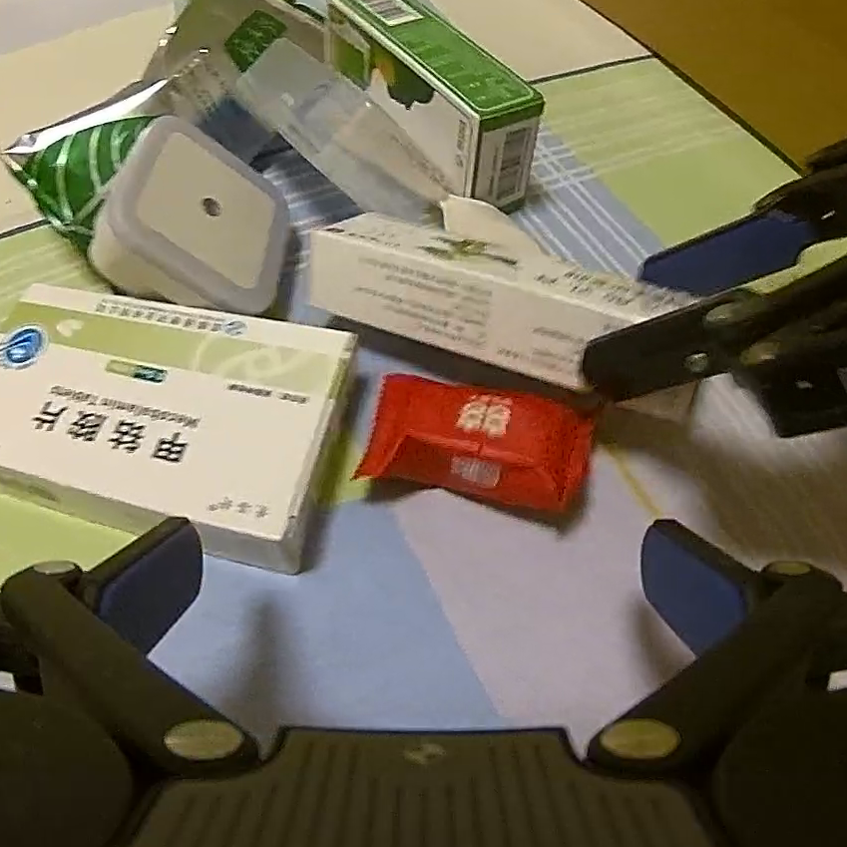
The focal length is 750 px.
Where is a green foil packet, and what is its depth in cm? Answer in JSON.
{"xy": [70, 172], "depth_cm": 24.5}
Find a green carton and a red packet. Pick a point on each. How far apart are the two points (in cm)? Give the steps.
Green carton: at (438, 91), depth ≈ 25.6 cm
Red packet: at (478, 445), depth ≈ 20.1 cm
Offset across the image ≈ 11.8 cm
Depth offset = 25.6 - 20.1 = 5.5 cm
Distance = √(offset across the image² + depth offset²) = √(11.8² + 5.5²) = 13.0 cm
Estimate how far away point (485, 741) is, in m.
0.060
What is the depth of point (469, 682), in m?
0.183
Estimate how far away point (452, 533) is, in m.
0.210
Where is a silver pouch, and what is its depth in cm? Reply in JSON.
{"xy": [237, 31], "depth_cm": 29.8}
